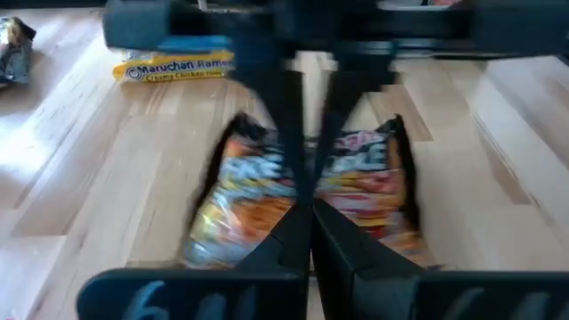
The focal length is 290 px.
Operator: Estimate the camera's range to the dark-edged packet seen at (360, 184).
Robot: 0.176 m
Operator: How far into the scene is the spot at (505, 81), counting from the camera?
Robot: 0.292 m
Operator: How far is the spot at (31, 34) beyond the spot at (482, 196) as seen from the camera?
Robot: 0.143 m
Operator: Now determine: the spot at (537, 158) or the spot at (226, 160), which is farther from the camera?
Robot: The spot at (537, 158)
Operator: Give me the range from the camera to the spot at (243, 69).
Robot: 0.129 m
